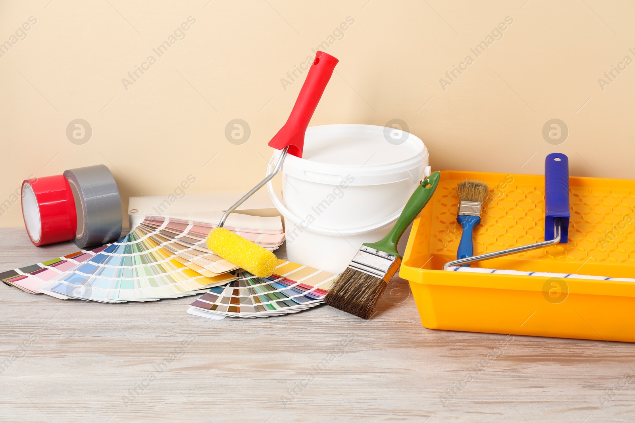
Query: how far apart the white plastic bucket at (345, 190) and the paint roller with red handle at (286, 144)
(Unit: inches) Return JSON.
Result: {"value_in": 3.7}
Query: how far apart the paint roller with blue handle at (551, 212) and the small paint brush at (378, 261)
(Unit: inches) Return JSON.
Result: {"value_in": 8.6}
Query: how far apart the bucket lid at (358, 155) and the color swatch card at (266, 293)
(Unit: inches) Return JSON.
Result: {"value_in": 8.2}
